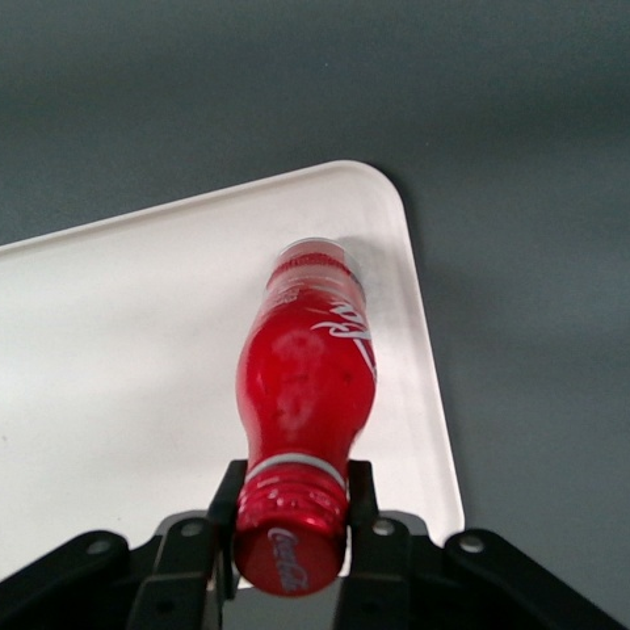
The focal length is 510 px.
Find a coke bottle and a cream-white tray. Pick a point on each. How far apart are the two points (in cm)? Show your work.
Coke bottle: pixel (305, 379), depth: about 14.9 cm
Cream-white tray: pixel (95, 355), depth: about 33.4 cm
Gap across the image: about 14.7 cm
Depth gap = 33.4 - 14.9 = 18.5 cm
Distance = sqrt(gap across the image^2 + depth gap^2) = sqrt(14.7^2 + 18.5^2) = 23.6 cm
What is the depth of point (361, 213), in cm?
29.8
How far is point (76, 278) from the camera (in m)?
0.323
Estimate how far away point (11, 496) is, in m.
0.366
